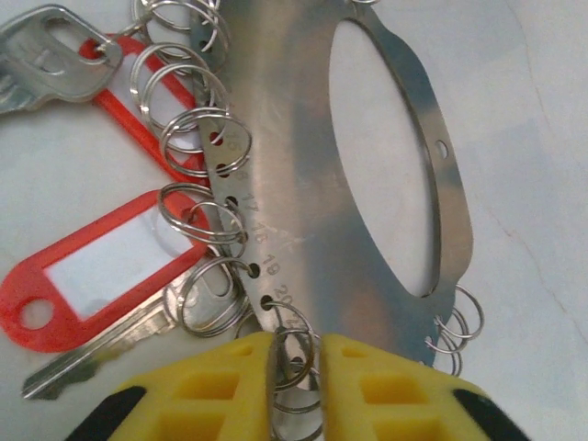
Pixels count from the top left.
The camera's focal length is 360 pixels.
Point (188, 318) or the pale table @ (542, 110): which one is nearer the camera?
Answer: Point (188, 318).
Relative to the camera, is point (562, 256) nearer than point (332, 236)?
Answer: No.
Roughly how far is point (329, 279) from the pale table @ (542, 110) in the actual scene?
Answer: 222 mm.
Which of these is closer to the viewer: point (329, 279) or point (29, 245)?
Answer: Point (29, 245).
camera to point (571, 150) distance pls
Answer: 258 mm.
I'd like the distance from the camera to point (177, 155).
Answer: 99 mm.
